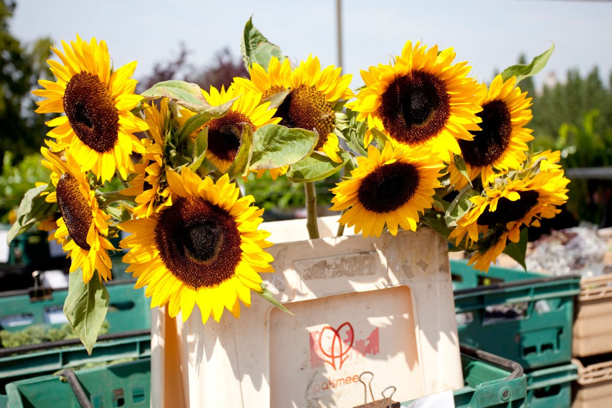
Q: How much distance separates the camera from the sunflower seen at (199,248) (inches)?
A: 34.0
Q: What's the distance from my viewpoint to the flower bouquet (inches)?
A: 34.5
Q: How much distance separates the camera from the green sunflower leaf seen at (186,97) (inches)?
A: 34.4
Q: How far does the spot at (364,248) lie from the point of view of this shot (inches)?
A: 38.7
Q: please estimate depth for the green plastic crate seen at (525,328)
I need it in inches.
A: 53.2
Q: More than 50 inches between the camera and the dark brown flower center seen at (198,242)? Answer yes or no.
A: No
